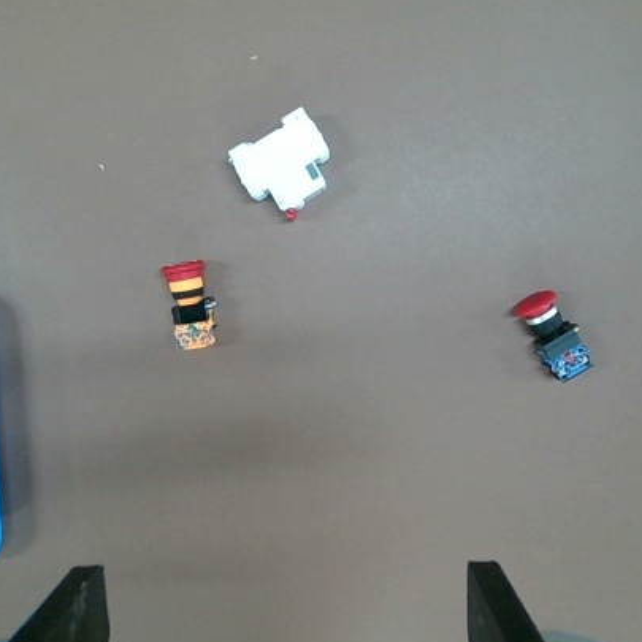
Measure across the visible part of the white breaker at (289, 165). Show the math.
Real size ~ 7.9 cm
Endpoints: (247, 191), (327, 142)
Apparent size = sqrt((327 - 247)**2 + (191 - 142)**2) = 94 px
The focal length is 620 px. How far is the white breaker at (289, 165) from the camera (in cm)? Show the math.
Distance = focal length * real size / apparent size = 620 * 7.9 / 94 = 52.1 cm
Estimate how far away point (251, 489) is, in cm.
59.4
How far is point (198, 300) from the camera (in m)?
0.542
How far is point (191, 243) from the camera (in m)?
0.560
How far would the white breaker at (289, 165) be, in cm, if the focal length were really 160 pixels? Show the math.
Distance = focal length * real size / apparent size = 160 * 7.9 / 94 = 13.4 cm
